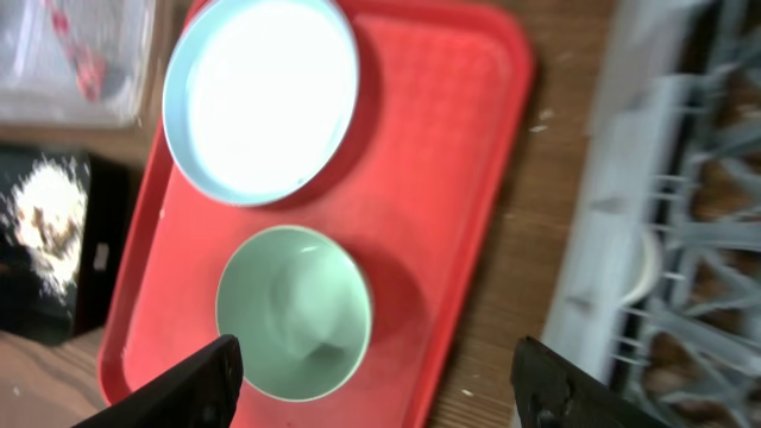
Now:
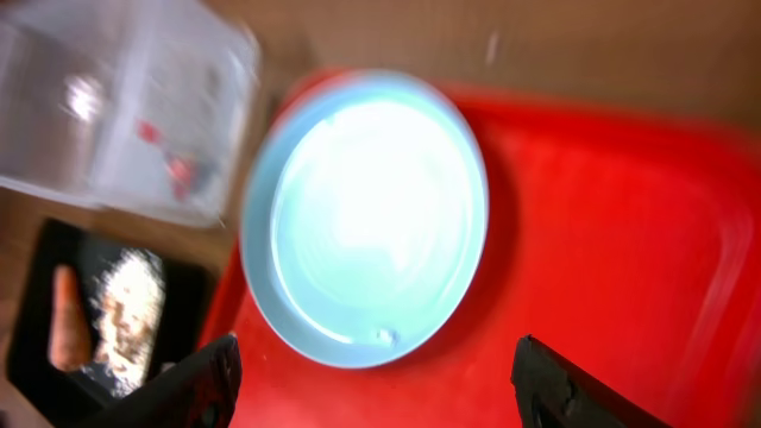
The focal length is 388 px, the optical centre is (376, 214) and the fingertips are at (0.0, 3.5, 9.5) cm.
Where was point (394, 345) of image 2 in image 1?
[298, 184]
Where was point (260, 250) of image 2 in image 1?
[181, 134]
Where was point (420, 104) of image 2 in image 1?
[310, 1]
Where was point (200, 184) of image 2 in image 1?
[113, 88]
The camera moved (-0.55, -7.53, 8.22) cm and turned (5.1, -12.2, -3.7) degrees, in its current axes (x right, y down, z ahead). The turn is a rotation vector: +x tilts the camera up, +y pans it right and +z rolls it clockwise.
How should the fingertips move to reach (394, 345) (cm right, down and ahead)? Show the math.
Match in image 1: (298, 184)
Lens distortion: small
With the camera's turn undone = (298, 184) rotated by (-5.1, 12.2, 3.7) degrees = (383, 217)
Disparity in y = 217 - 345 = -128 px
Pixels from centre = 217 - 214 = 3 px
Depth = (focal length * move down - pixels from centre * move ahead) / disparity = (388 * (-7.53) - 3 * 8.22) / (-128) = (-2921.64 - 24.66) / (-128) = -2946.3 / (-128) = 23.0 cm
Right of the camera = (x - centre x) * depth / focal length = (394 - 376) * 23.0 / 388 = 1.1 cm
Down from the camera = (y - centre y) * depth / focal length = (345 - 214) * 23.0 / 388 = 7.8 cm
From the fingertips = (right, down, depth) - fingertips = (1.1, 7.8, 23.0) - (0.0, 3.5, 9.5) = (1.1, 4.3, 13.5) cm
Between the fingers? no
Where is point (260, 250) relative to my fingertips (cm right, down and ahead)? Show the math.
Match in image 1: (181, 134)
Lens distortion: small
With the camera's turn undone = (181, 134) rotated by (-5.1, 12.2, 3.7) degrees = (282, 165)
Disparity in y = 165 - 250 = -85 px
Pixels from centre = 165 - 214 = -49 px
Depth = (focal length * move down - pixels from centre * move ahead) / disparity = (388 * (-7.53) - (-49) * 8.22) / (-85) = (-2921.64 - (-402.78)) / (-85) = -2518.86 / (-85) = 29.6 cm
Right of the camera = (x - centre x) * depth / focal length = (260 - 376) * 29.6 / 388 = -8.8 cm
Down from the camera = (y - centre y) * depth / focal length = (250 - 214) * 29.6 / 388 = 2.7 cm
From the fingertips = (right, down, depth) - fingertips = (-8.8, 2.7, 29.6) - (0.0, 3.5, 9.5) = (-8.8, -0.8, 20.1) cm
Between the fingers? no
